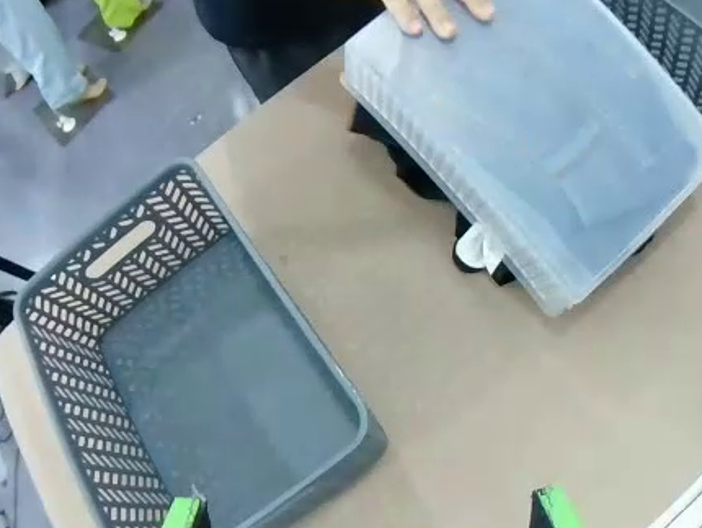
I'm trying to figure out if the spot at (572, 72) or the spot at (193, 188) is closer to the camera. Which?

The spot at (572, 72).

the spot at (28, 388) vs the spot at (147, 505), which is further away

The spot at (28, 388).

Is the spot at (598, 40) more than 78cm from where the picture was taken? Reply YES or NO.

NO.

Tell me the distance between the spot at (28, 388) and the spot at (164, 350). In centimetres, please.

20cm.

